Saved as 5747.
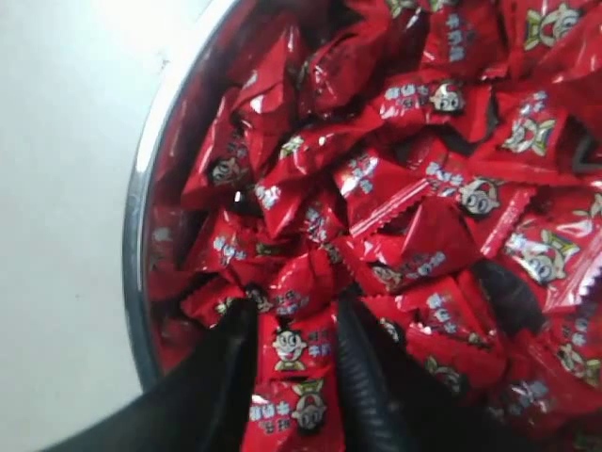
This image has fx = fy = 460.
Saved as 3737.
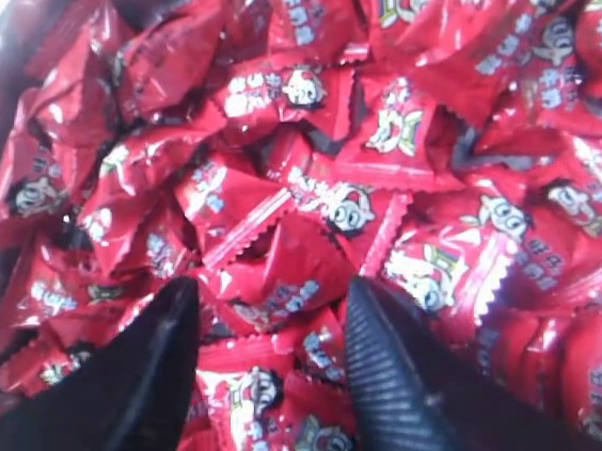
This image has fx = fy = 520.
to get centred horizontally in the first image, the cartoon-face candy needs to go left.
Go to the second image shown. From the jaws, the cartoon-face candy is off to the right as seen in the photo.
